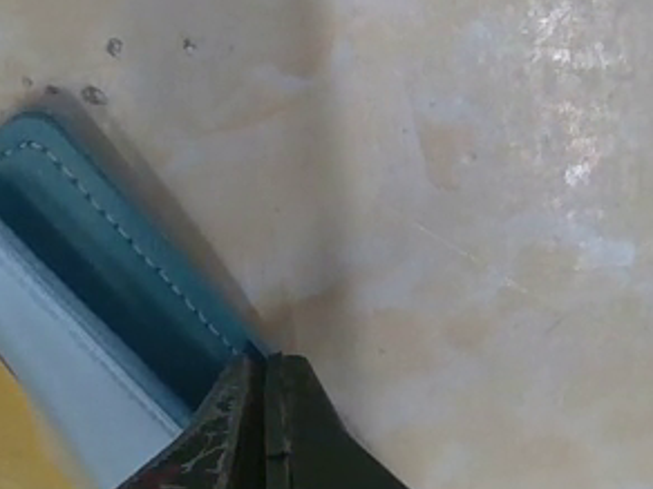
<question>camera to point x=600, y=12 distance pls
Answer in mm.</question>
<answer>I'd estimate 130 mm.</answer>
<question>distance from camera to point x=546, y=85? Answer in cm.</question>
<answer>Maybe 13 cm.</answer>
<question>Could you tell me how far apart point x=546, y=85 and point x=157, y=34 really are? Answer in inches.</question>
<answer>~2 in</answer>
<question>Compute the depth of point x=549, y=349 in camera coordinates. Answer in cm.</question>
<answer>Depth: 15 cm.</answer>
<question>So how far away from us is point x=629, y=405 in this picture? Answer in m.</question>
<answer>I'd say 0.16 m.</answer>
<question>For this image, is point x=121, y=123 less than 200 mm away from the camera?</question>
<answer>Yes</answer>
